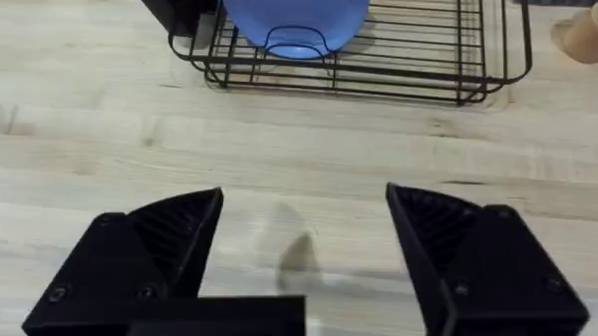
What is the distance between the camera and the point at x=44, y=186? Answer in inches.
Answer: Estimated at 18.8 inches.
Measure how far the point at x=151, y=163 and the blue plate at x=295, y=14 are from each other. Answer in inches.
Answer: Approximately 10.6 inches.
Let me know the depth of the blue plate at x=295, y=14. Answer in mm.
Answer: Looks like 464 millimeters.
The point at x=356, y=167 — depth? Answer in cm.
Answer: Looks like 46.6 centimeters.
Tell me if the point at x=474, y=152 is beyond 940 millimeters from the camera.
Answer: no
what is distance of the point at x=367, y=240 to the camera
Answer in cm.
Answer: It's roughly 44.1 centimeters from the lens.
